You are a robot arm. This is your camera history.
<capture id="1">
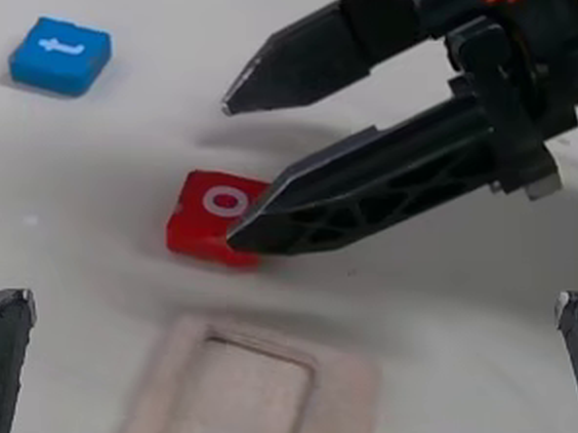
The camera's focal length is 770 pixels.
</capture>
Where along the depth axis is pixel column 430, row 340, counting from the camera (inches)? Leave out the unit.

8.6

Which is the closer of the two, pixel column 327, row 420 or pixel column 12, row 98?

pixel column 327, row 420

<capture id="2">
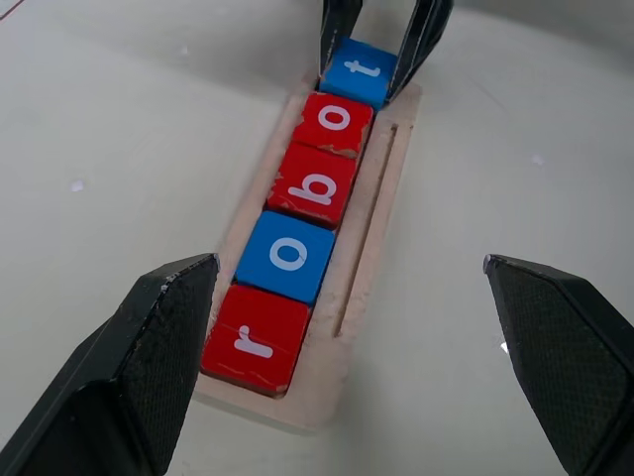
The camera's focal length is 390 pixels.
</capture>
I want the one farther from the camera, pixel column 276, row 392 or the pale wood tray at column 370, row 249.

pale wood tray at column 370, row 249

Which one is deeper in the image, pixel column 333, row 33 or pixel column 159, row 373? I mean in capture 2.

pixel column 333, row 33

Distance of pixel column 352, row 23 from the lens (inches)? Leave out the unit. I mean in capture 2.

7.3

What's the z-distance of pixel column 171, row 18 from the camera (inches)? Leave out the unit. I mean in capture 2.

8.3

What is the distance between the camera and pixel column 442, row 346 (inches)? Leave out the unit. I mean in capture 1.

8.5

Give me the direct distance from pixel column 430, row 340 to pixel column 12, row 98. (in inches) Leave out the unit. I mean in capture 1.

6.7

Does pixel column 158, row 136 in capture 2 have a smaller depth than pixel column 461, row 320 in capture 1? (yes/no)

Yes.

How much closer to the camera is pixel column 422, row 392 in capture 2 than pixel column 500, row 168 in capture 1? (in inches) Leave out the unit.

2.3

